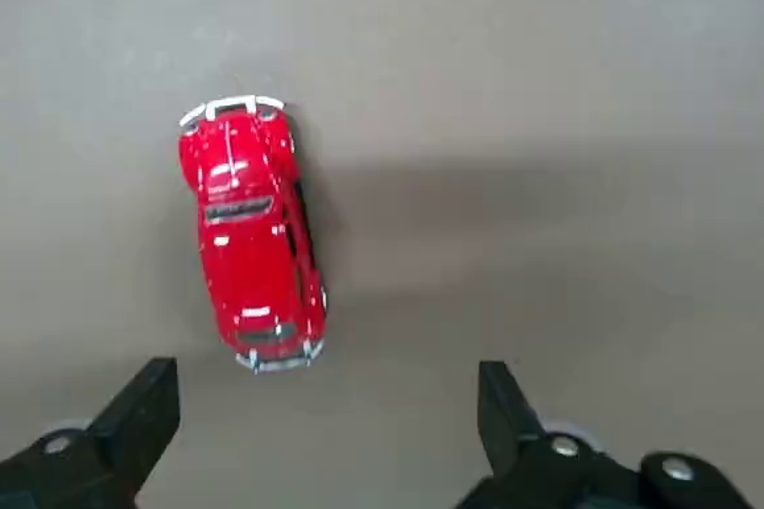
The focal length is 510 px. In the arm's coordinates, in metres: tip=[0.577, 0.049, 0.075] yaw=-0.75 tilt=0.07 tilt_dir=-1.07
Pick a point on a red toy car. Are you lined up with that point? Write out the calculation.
Red toy car: at (252, 232)
Where the gripper would land: (332, 290)
Offset right in the image ≈ -0.030 m
Offset up in the image ≈ 0.034 m
Image right, in the arm's axes = (cos(yaw), sin(yaw)) = (cos(-0.75), sin(-0.75)) = (0.732, -0.682)
Image up, in the arm's axes = (-sin(yaw), cos(yaw)) = (0.682, 0.732)
Move = offset right × image right + offset up × image up = -0.030 × (0.732, -0.682) + 0.034 × (0.682, 0.732) = (0.001, 0.045) m
Goal = tip + move = (0.577, 0.049) + (0.001, 0.045) = (0.578, 0.094) m
Distance to move = √(0.001² + 0.045²) = 0.045 m
Lined up (within 0.02 m)? 0.045 ≥ 0.02, so no
